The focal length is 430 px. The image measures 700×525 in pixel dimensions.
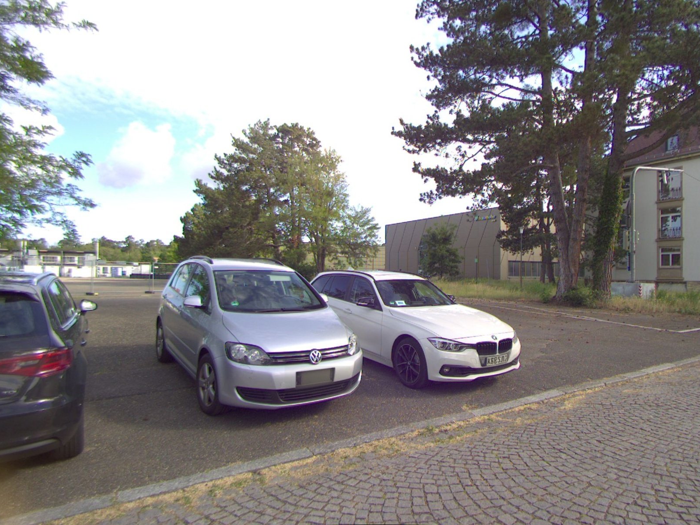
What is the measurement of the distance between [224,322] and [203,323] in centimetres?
41

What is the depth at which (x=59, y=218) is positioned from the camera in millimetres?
13898

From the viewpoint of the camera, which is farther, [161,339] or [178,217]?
[178,217]

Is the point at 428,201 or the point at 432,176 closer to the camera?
the point at 432,176

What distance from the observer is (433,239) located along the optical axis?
48.3 metres

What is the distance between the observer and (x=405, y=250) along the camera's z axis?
73.7 metres

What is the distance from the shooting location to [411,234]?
7234cm

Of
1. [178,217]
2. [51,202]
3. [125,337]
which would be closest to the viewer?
[125,337]

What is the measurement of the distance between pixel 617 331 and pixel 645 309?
236 inches

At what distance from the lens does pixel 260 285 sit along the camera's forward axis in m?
6.55

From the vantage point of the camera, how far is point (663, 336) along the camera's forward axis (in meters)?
9.62

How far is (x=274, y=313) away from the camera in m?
4.97

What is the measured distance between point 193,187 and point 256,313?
46.9 m

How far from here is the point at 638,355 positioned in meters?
7.59

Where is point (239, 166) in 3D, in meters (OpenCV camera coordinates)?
(-12.53, -10.42, 50.05)

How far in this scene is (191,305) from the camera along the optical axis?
5.27 metres

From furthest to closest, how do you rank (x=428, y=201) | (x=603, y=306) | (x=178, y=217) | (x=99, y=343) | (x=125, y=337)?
(x=178, y=217) → (x=428, y=201) → (x=603, y=306) → (x=125, y=337) → (x=99, y=343)

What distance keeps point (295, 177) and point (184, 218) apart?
1236 inches

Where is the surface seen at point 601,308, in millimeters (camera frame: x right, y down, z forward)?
(9094, 1594, 15011)

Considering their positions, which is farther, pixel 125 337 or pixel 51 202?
pixel 51 202

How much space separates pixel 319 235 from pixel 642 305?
1323 inches

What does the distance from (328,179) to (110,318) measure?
36425 millimetres

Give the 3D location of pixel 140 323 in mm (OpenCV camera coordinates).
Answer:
(-4796, 1336, 10226)
